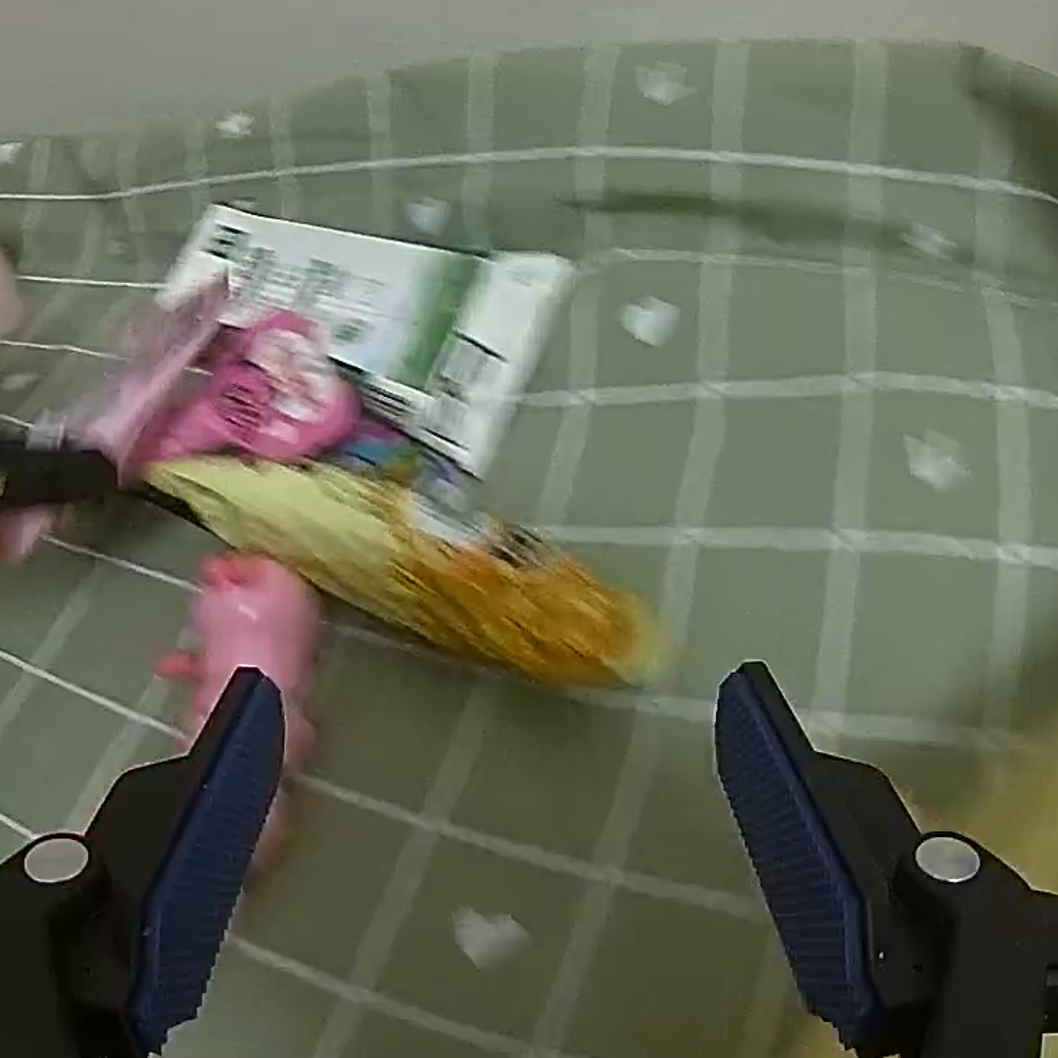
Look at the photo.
<question>To swap the places of the yellow-orange wrapper located at (438,576) and the pink wrapper located at (163,373), which way in the image must the yellow-orange wrapper located at (438,576) move, right or left?</question>
<answer>left</answer>
<question>If something is placed just left of the pink wrapper located at (163,373) in the picture, is it on the side of the pink wrapper located at (163,373) that faces the yellow-orange wrapper located at (438,576)?</question>
<answer>no</answer>
